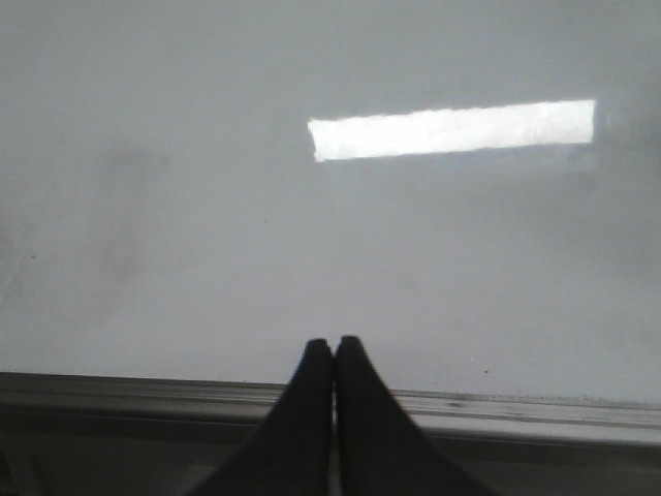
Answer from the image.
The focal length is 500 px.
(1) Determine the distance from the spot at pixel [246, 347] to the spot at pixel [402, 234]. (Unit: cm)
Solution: 10.8
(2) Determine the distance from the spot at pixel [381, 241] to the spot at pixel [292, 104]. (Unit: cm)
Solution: 10.7
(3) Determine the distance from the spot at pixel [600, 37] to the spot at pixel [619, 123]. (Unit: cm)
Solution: 5.7
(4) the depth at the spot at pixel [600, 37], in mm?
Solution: 305
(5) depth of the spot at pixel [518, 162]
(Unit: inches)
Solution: 11.4
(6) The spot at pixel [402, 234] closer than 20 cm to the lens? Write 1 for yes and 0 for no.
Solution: 0
